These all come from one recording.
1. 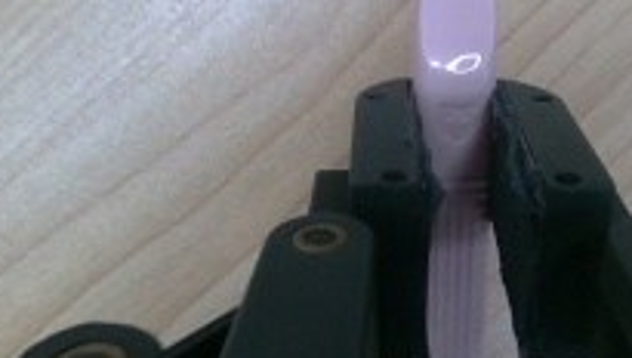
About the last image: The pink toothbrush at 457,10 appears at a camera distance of 8.9 centimeters.
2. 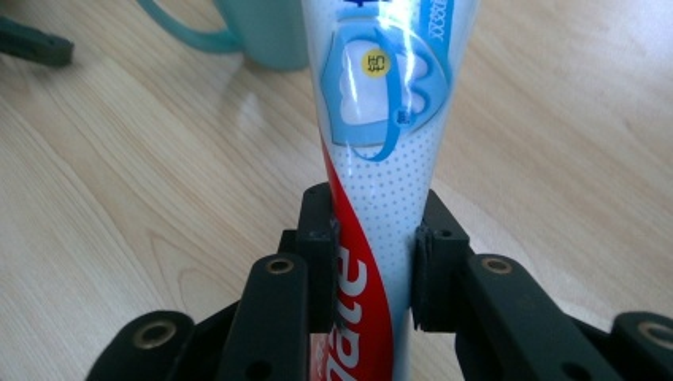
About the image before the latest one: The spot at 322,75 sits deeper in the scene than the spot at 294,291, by 6.4 centimeters.
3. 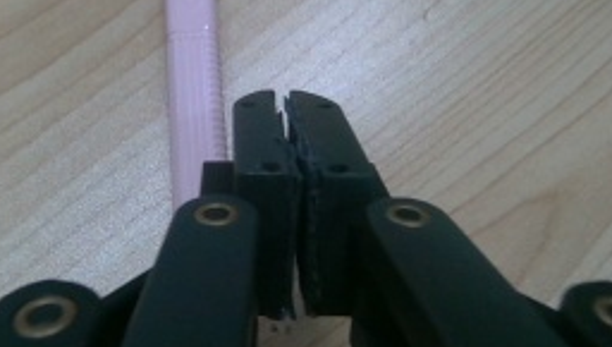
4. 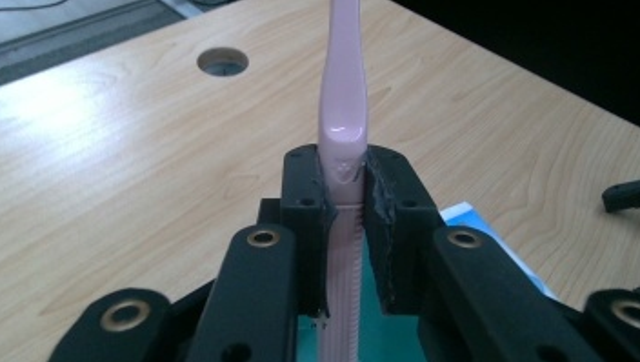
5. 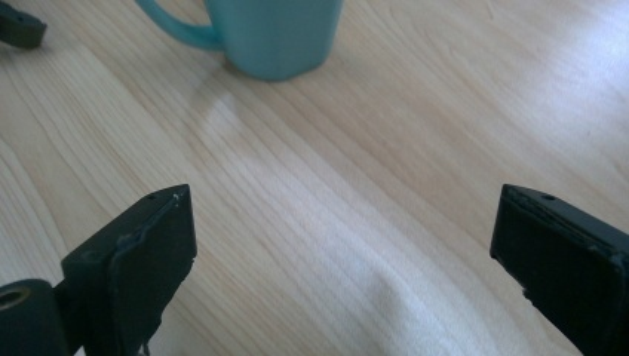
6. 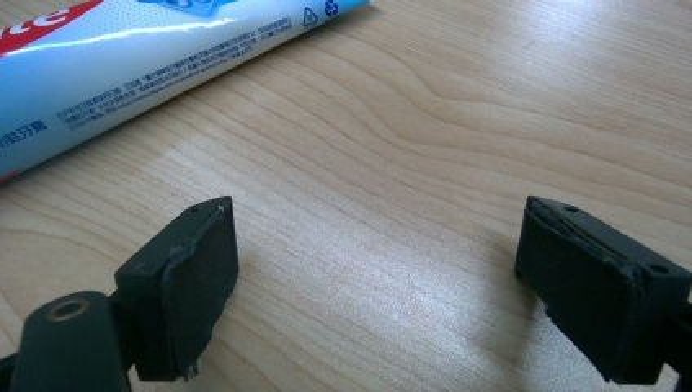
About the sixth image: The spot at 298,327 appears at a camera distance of 9.6 centimeters.
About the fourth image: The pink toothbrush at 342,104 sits 9.1 centimeters from the camera.
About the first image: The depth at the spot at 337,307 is 6.6 centimeters.
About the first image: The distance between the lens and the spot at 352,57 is 13.2 centimeters.
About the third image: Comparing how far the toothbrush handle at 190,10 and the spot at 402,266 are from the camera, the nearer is the spot at 402,266.
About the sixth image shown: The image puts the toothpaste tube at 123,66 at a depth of 11.2 centimeters.
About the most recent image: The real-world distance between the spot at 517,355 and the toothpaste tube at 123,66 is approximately 14.3 centimeters.
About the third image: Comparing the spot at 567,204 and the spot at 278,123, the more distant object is the spot at 567,204.
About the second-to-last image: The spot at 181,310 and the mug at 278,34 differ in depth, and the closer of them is the spot at 181,310.
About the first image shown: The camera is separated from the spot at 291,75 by 13.3 centimeters.
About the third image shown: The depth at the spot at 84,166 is 11.6 centimeters.
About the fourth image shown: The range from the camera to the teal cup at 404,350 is 17.5 centimeters.
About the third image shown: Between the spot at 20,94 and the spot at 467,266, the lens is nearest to the spot at 467,266.
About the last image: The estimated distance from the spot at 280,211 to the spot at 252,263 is 1.8 centimeters.
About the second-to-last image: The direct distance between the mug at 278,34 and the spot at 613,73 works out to 22.3 centimeters.
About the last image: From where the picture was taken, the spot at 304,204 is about 11.3 centimeters away.
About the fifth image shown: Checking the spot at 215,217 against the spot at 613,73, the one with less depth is the spot at 215,217.
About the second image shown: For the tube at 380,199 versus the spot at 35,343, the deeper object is the spot at 35,343.
